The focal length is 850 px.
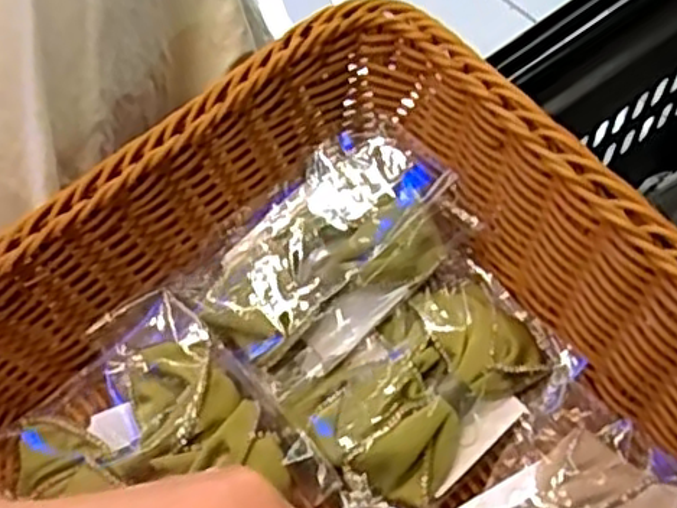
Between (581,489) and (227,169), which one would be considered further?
(227,169)

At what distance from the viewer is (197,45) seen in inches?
15.49

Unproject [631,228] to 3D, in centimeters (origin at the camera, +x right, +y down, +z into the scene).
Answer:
(10.6, -0.9, 30.6)

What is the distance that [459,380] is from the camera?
0.329 meters

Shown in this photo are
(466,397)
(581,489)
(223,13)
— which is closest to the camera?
(581,489)

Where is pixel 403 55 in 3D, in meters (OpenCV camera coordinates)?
(0.027, -0.084, 0.357)

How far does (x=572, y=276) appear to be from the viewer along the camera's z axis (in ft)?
1.104

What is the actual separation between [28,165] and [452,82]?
0.175 meters

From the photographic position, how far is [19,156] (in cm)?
33.8

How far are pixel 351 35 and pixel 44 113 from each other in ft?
0.423

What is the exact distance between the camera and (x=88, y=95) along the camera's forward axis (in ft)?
1.159

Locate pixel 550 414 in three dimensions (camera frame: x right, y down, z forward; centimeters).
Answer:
(8.3, 6.3, 33.0)

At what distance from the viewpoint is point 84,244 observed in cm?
33.4

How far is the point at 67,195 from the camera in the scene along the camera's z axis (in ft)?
1.068

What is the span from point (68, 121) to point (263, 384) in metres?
0.136

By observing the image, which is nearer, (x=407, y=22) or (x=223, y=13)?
(x=407, y=22)

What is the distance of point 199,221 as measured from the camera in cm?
35.8

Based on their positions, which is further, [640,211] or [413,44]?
[413,44]

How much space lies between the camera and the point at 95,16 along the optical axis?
34.8 cm

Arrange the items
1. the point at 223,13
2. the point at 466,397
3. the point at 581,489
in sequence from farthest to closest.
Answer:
the point at 223,13 → the point at 466,397 → the point at 581,489

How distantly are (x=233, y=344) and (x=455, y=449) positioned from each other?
9.7cm

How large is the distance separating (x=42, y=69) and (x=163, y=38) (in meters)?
0.070

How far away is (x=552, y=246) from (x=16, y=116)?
21.9 centimetres
